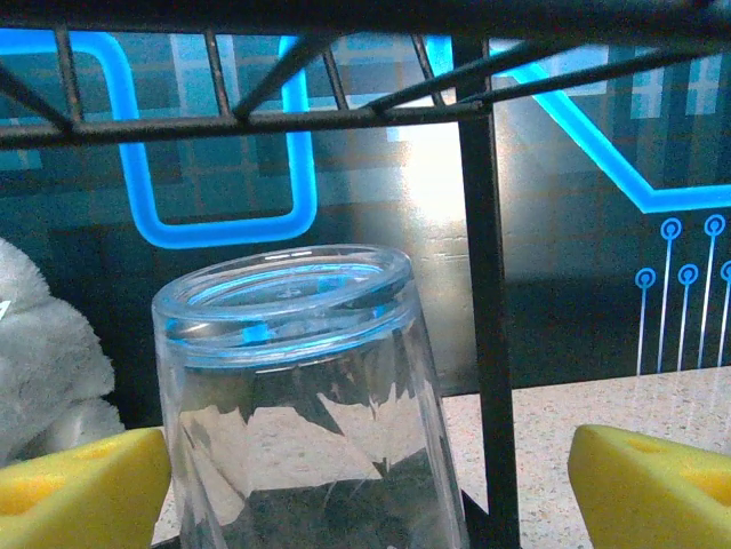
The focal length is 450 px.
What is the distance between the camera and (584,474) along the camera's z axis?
8.7 centimetres

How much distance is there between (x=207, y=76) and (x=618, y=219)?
321 millimetres

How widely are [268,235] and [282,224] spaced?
13 millimetres

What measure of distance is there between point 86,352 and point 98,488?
0.903 ft

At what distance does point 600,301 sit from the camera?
362 millimetres

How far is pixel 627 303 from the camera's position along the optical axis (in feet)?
1.195

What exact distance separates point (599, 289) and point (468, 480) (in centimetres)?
19.1

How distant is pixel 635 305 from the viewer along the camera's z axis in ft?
1.198

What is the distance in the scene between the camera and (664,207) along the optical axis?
34.7cm

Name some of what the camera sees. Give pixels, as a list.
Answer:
- tumbler (308,400)
- rack post (480,286)

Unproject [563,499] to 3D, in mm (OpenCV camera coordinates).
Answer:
(112, 125, 253)

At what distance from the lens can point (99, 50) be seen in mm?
292

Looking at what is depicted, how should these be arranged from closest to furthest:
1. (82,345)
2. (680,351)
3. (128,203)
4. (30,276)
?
1. (30,276)
2. (82,345)
3. (128,203)
4. (680,351)

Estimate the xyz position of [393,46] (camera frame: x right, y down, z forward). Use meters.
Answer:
(0.018, -0.161, 0.308)

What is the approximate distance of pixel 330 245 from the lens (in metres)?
0.334

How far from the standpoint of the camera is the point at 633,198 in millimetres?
344

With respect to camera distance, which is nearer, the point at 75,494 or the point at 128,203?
the point at 75,494

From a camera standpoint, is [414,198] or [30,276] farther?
[414,198]
